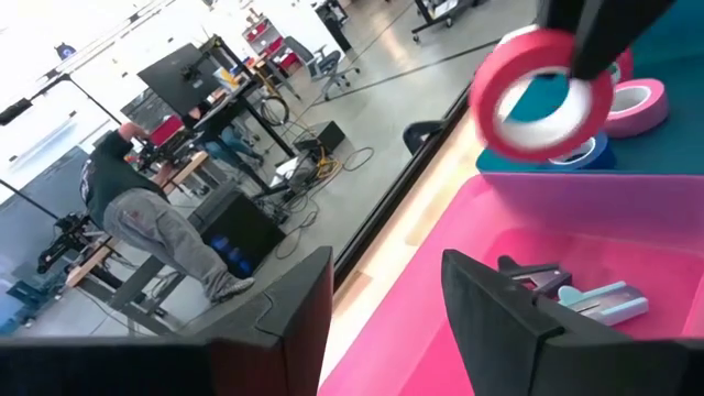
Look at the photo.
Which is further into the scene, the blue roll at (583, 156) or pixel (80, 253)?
Pixel (80, 253).
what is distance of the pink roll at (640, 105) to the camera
321 mm.
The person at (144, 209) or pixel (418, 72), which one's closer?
The person at (144, 209).
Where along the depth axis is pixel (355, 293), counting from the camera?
432 mm.
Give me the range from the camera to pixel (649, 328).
228 mm.
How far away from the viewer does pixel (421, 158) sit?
536 mm.
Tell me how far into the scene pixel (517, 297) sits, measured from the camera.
73 mm.
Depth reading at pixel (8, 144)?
2972 mm.
